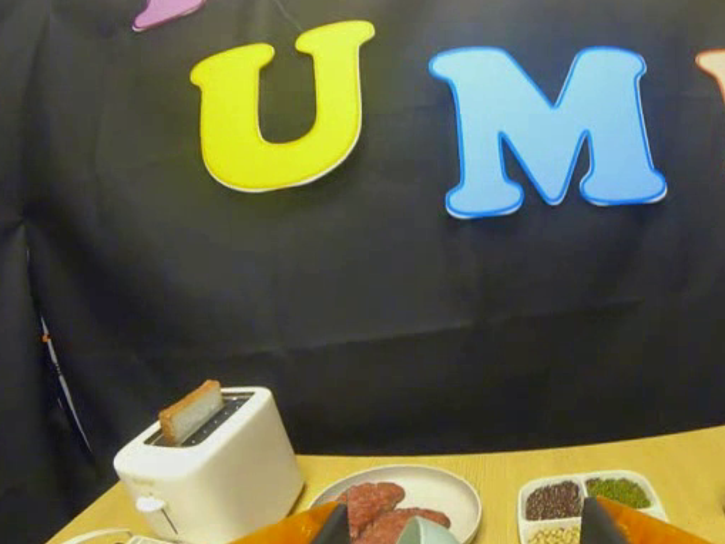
**Question:** How far away does pixel (328,242) sit from the point where this was shot? No need to be exact.
**Answer:** It's 28 in away.

**Question:** Which is closest to the camera between the white toaster seen at (208,464) and pixel (143,403)?
**Answer:** Looks like the white toaster seen at (208,464).

**Question:** How much distance separates the camera from pixel (587,483)? No need to be exact.
**Answer:** Depth: 17 in.

**Question:** Tell me which of pixel (247,531) and pixel (554,241) is more distant from the lens.
**Answer:** Pixel (554,241) is deeper.

**Question:** Compute the depth of pixel (306,299) in camera coordinates. No need to be exact.
**Answer:** 28 in from the camera.

